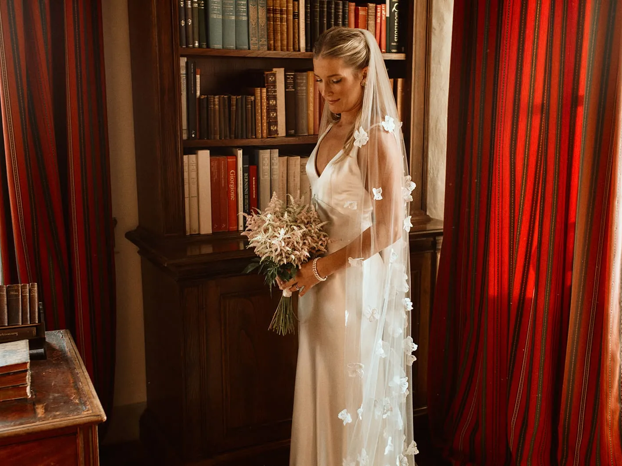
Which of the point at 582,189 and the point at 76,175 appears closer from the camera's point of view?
the point at 582,189

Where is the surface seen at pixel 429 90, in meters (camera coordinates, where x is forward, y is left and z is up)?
(2.57, -0.47, 0.57)

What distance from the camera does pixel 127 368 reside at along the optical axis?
269 cm

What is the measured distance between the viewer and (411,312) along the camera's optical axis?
2.65 metres

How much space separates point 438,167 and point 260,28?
1.02 meters

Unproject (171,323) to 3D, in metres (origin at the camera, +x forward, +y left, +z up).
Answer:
(2.34, 0.50, -0.33)

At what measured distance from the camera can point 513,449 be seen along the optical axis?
2305 millimetres

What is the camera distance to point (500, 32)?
7.30 feet

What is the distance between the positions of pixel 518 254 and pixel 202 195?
1.14 m

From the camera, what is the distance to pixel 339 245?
2.07 meters

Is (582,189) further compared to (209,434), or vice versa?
(209,434)

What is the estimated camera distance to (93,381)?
2492 mm

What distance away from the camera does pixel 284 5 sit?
7.77ft

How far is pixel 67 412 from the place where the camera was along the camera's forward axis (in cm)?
149

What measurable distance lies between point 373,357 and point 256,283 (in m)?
0.54

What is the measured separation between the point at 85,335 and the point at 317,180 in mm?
1069

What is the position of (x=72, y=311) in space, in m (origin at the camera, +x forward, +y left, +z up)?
(2.42, 0.88, -0.29)

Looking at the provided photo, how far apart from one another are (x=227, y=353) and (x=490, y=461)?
108 centimetres

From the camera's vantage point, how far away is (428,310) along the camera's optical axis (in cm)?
273

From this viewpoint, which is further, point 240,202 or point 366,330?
point 240,202

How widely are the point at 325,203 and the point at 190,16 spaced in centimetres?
80
